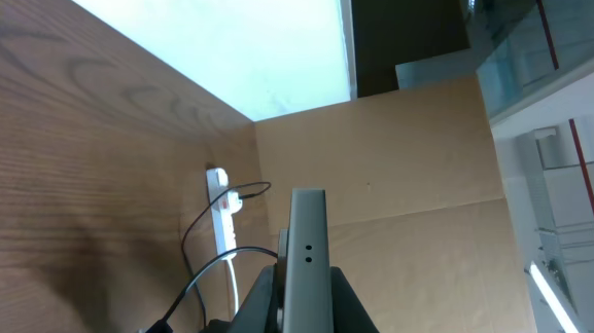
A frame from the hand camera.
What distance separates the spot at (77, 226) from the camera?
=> Around 409 mm.
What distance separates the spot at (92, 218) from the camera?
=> Around 432 mm.
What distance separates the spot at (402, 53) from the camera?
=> Around 1097 mm.
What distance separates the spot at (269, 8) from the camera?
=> Around 571 mm.
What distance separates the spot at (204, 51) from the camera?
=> Around 676 mm.
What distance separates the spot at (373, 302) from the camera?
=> Around 1074 mm.
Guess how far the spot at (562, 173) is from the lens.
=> 2755 mm from the camera.
